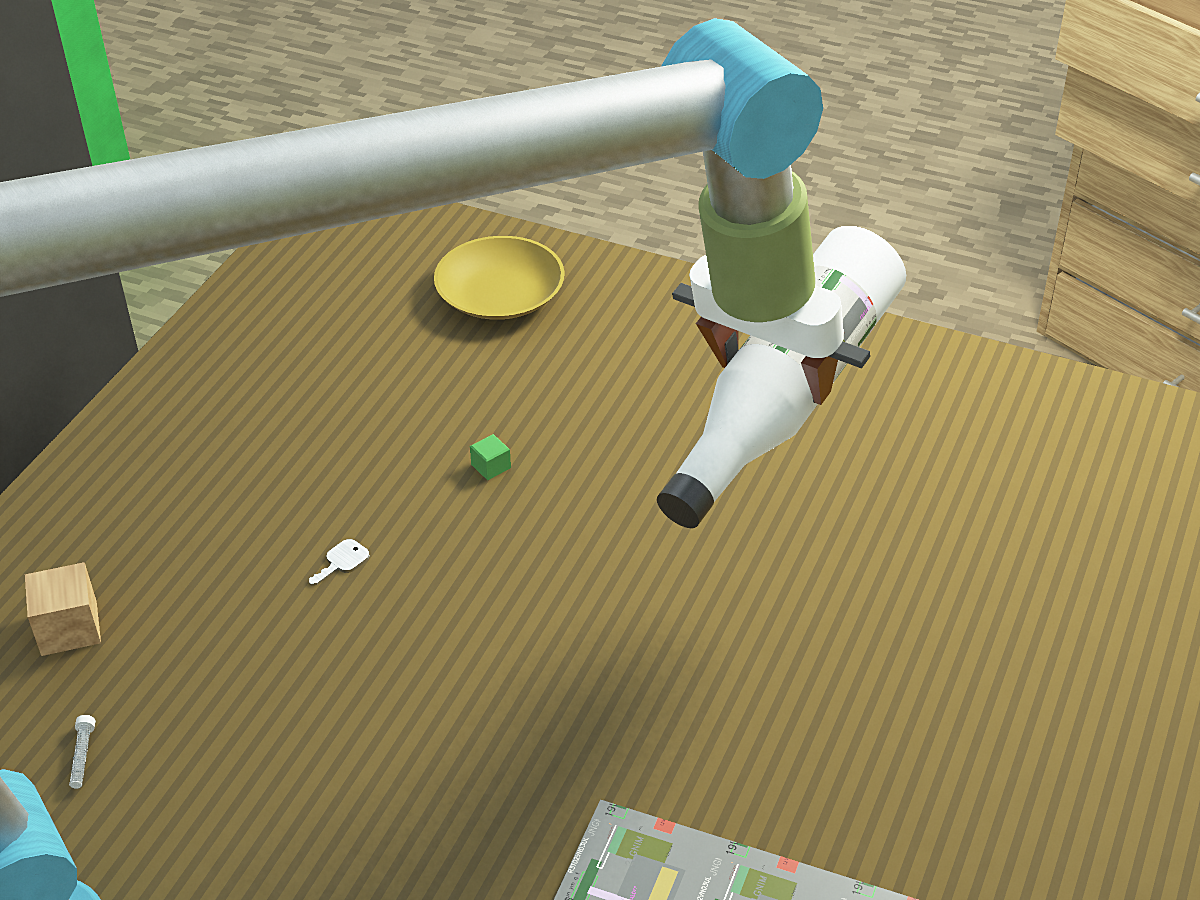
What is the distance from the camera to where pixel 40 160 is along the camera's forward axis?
5.646 feet

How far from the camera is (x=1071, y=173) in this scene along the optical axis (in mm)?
2569

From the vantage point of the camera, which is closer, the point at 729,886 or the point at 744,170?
the point at 744,170

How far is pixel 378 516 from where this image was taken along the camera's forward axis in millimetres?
1322

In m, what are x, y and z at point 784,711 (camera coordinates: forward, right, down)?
(1.186, 0.123, 0.174)

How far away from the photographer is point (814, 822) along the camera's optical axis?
112.2 centimetres

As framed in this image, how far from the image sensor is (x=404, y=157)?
0.824 metres

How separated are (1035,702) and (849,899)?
0.691 ft

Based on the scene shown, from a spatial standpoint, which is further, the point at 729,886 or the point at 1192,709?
the point at 1192,709

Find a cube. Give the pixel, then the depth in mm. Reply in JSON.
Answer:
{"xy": [490, 457], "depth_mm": 1335}

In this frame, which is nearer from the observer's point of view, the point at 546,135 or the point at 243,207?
the point at 243,207

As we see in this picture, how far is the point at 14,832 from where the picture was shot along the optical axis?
37.27 inches

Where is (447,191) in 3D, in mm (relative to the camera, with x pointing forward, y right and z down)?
(845, -72, -122)

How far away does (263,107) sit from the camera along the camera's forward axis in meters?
3.265

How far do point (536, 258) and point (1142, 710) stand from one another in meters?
0.634

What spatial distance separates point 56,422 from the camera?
1.862 meters

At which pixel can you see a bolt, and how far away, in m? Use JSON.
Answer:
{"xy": [81, 749], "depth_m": 1.159}

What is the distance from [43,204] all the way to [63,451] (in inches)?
26.34

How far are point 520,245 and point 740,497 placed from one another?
33.8cm
